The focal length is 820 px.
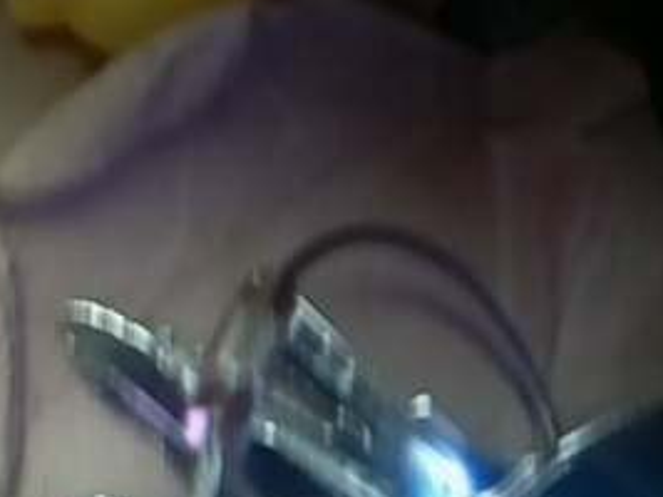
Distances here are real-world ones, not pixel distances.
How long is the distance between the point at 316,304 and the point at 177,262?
14 mm

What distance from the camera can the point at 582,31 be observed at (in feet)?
0.295

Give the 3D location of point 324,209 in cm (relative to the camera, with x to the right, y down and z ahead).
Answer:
(-0.1, -0.4, 8.3)

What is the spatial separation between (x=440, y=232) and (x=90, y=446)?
41mm

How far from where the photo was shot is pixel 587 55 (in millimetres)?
90

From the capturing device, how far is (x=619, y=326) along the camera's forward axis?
83 mm

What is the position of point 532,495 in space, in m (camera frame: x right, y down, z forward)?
(0.019, 0.022, 0.076)

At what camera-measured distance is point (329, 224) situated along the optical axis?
8.3 cm

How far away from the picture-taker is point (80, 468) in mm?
68

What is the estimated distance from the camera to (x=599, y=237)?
8.5 centimetres

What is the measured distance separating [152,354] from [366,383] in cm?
2.0

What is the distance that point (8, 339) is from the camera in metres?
0.068

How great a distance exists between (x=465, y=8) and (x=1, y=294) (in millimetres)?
58

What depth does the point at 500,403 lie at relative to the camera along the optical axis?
0.265 feet

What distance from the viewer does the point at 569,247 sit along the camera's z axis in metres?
0.086

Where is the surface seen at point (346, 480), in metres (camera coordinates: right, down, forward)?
(0.002, 0.020, 0.072)

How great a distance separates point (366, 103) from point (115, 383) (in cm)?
3.8
